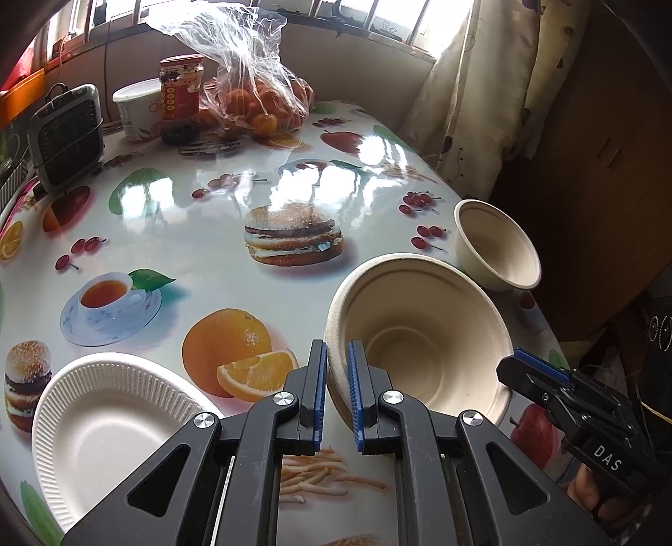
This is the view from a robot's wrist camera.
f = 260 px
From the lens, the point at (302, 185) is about 29 cm away.
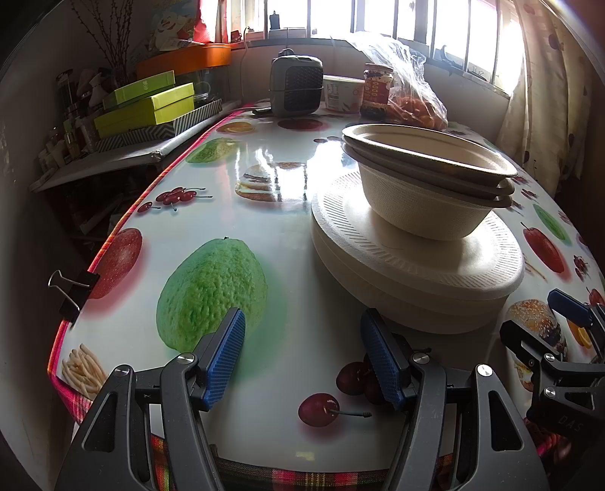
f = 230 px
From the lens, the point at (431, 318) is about 10 cm away.
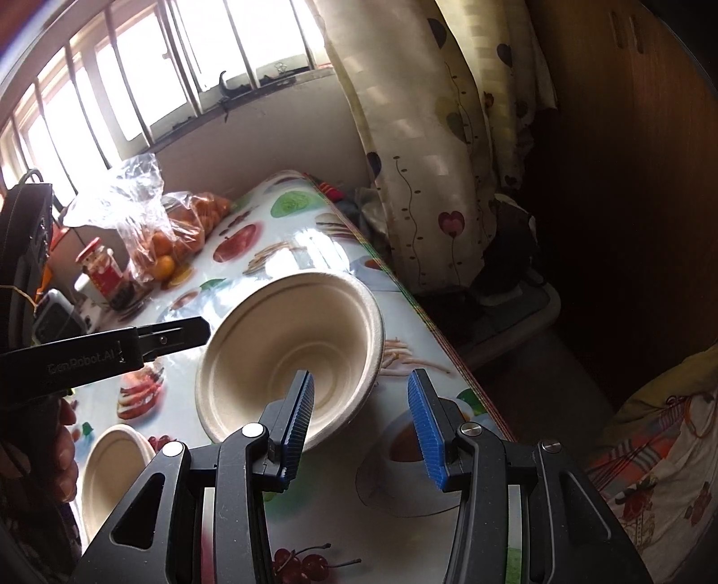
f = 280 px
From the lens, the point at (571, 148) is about 44 cm away.
